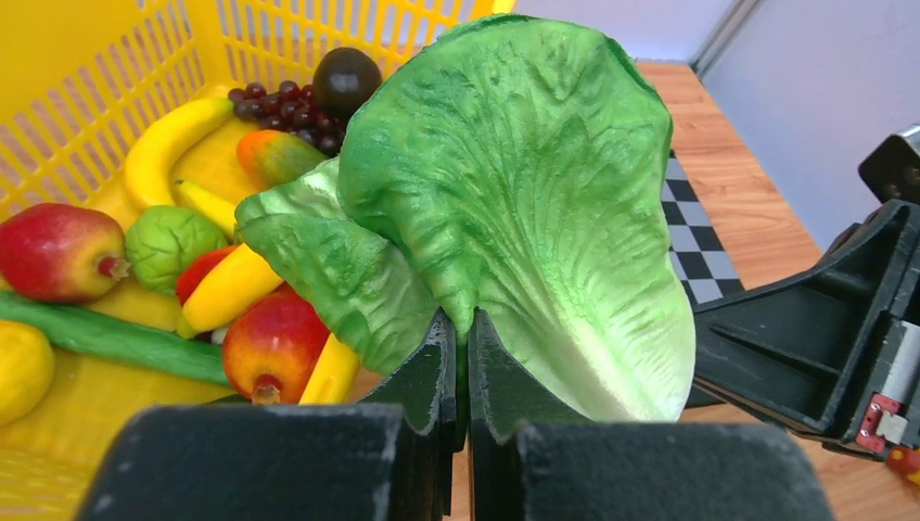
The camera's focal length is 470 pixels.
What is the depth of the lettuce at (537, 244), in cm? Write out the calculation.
Physical size ≈ 11.5 cm
Opposite edges: (382, 375), (672, 131)
Size in pixels = √((672 − 382)² + (375 − 131)²) = 379 px
Depth = focal length × physical size ÷ size in pixels = 470 × 11.5 ÷ 379 = 14.3 cm
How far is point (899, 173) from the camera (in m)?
0.22
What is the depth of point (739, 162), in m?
0.70
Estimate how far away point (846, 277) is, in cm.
18.8
